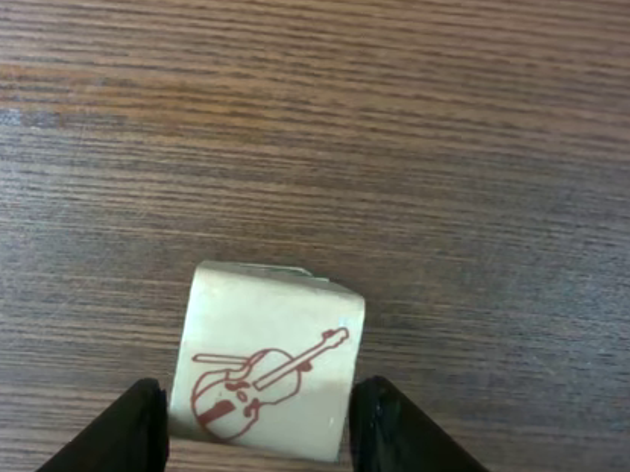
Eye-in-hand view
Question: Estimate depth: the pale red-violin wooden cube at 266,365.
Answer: 9 centimeters

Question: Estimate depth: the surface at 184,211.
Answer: 14 centimeters

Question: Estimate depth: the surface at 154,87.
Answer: 14 centimeters

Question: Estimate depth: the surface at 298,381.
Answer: 9 centimeters

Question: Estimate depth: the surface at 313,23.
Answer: 14 centimeters

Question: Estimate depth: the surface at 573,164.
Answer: 16 centimeters

